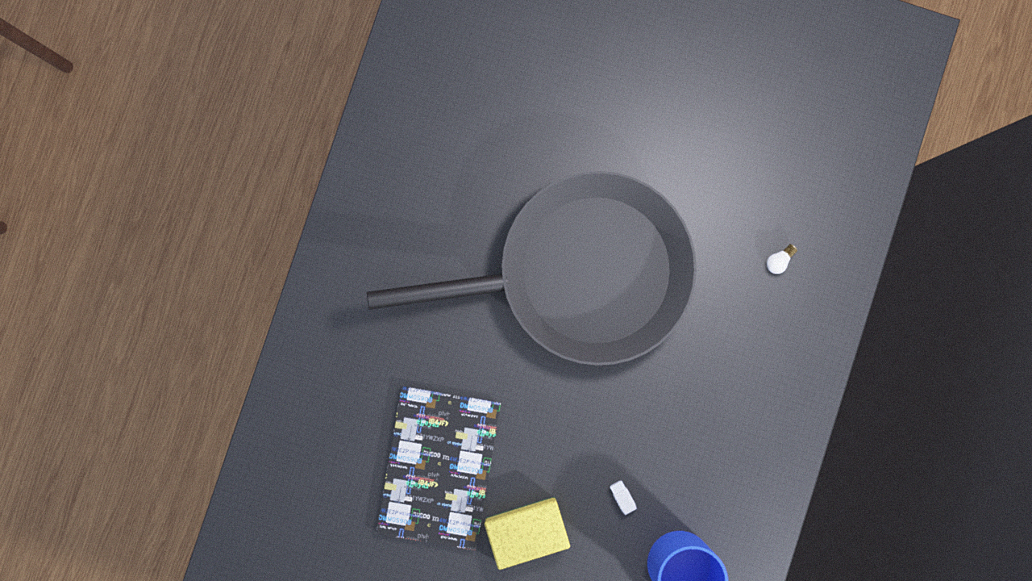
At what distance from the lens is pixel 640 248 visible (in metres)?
1.28

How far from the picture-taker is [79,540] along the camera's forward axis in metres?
2.15

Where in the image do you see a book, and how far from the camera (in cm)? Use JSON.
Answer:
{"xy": [438, 468], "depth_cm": 125.6}

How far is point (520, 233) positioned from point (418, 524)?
38.6cm

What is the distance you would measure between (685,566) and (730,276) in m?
0.37

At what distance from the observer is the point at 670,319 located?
4.074 feet

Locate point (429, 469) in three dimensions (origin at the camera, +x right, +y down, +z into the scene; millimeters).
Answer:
(-109, 224, 1256)

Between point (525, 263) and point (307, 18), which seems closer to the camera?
point (525, 263)

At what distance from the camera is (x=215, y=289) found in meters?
2.17

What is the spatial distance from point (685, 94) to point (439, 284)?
15.86 inches

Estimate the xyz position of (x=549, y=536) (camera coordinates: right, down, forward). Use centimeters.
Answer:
(4.1, 30.1, 122.6)

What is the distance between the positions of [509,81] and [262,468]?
1.920ft

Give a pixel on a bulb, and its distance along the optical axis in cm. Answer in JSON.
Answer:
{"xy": [780, 259], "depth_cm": 125.5}

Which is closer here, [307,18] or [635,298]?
[635,298]

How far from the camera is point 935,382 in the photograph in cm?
158.4

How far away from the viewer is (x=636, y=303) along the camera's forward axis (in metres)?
1.27

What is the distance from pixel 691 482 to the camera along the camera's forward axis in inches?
49.79

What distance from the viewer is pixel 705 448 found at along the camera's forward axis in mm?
1267

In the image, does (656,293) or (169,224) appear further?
(169,224)
